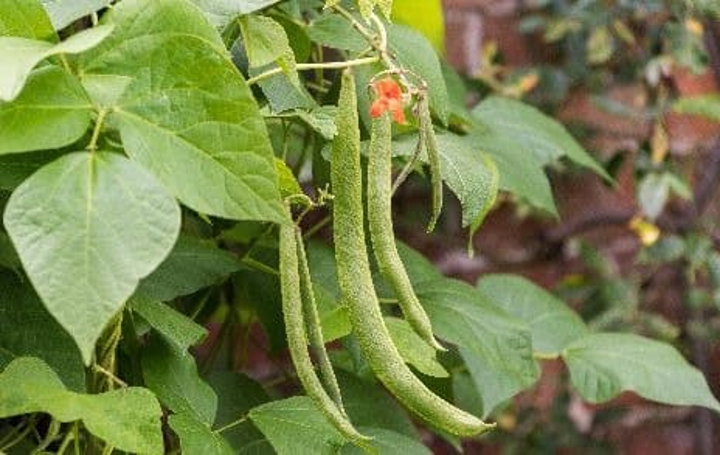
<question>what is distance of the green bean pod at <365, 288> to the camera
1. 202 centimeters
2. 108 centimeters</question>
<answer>2. 108 centimeters</answer>
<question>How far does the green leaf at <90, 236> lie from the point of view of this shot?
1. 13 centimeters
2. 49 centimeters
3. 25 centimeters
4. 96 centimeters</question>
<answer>4. 96 centimeters</answer>
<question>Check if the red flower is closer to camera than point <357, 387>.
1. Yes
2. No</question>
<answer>1. Yes</answer>
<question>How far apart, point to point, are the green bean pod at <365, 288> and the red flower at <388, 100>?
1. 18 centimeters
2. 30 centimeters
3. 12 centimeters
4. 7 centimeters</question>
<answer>3. 12 centimeters</answer>
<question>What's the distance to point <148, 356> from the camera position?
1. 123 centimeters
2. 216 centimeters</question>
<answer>1. 123 centimeters</answer>
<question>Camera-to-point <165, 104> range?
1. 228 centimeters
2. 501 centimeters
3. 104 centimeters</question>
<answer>3. 104 centimeters</answer>
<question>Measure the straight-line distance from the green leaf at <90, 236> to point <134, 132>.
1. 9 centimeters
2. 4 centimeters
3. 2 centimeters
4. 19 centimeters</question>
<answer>1. 9 centimeters</answer>
